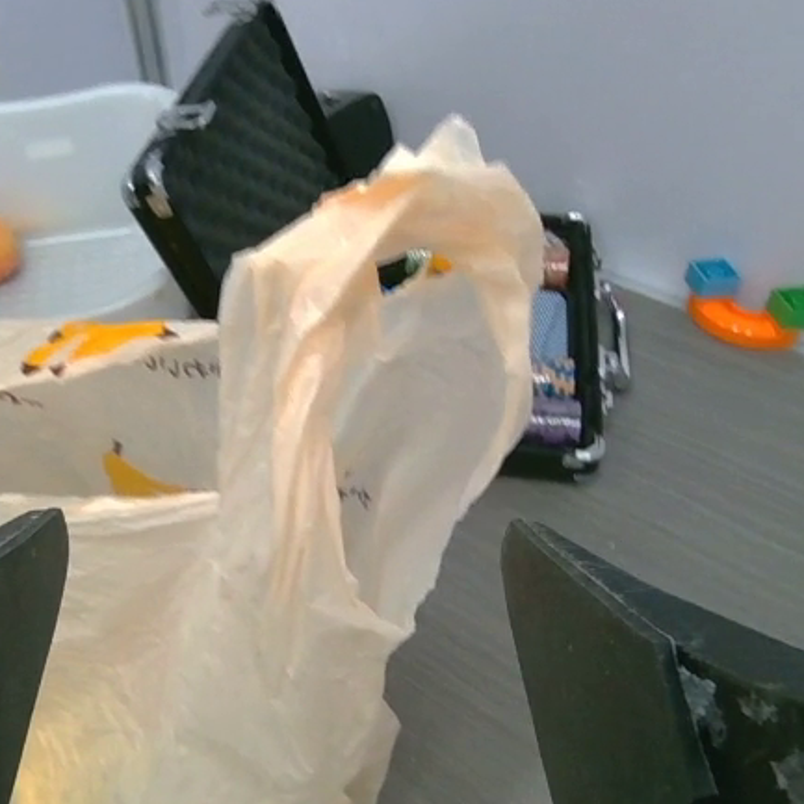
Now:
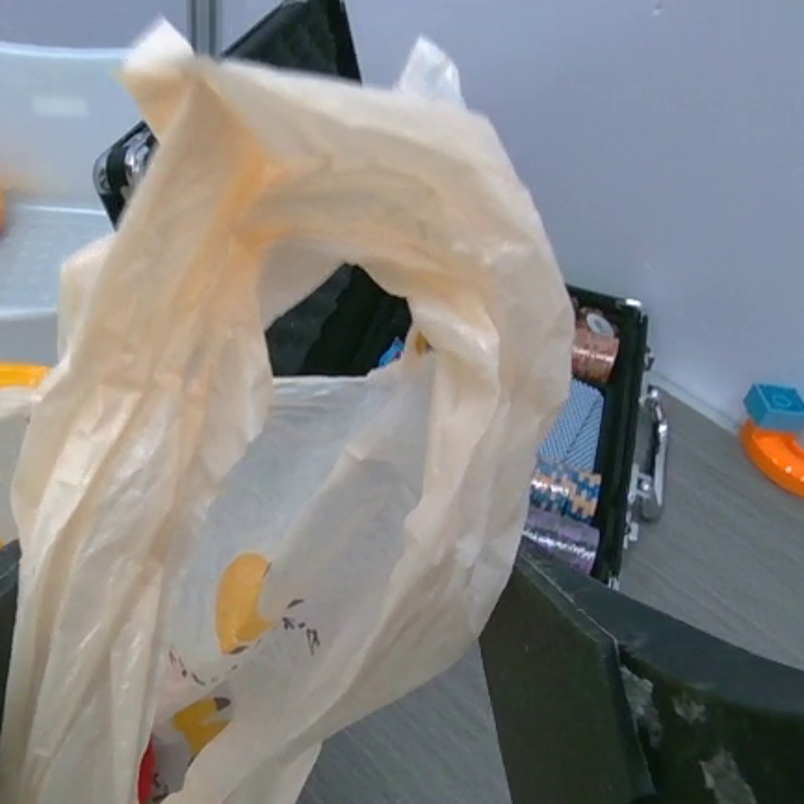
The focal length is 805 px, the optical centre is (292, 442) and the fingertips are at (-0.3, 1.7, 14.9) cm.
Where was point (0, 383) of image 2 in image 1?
[128, 336]
